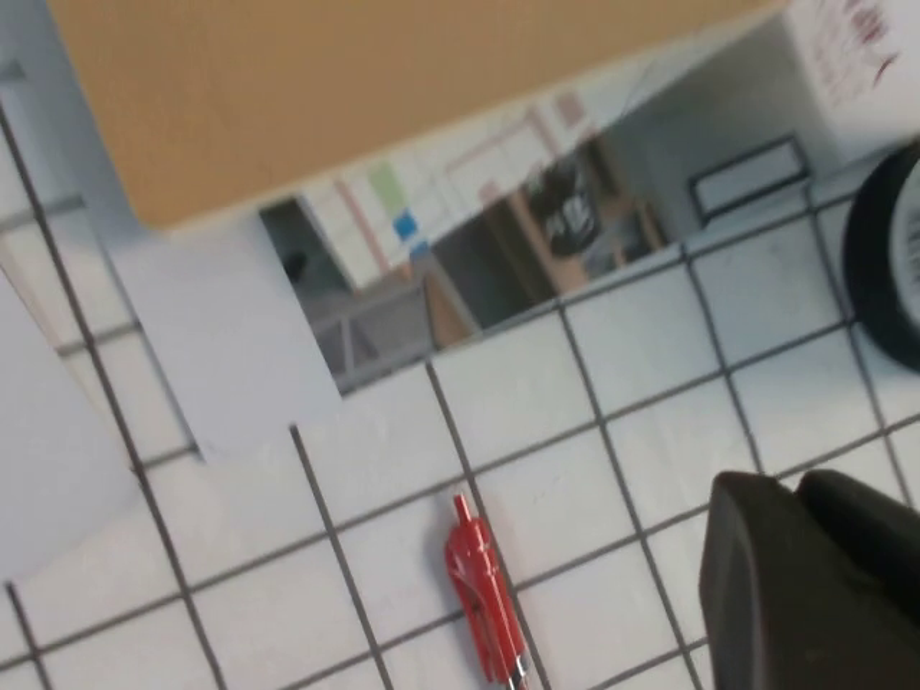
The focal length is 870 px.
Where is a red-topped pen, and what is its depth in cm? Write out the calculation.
Location: (470, 557)
Endpoints: (462, 601), (506, 587)
Size in the image = √((506 − 462)² + (601 − 587)²) = 46 px
Actual size ≈ 1.5 cm
Depth = focal length × actual size ÷ size in the image = 870 × 1.5 ÷ 46 = 28.4 cm
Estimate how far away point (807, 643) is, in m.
0.068
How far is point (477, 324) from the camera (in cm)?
28.2
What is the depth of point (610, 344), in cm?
28.9
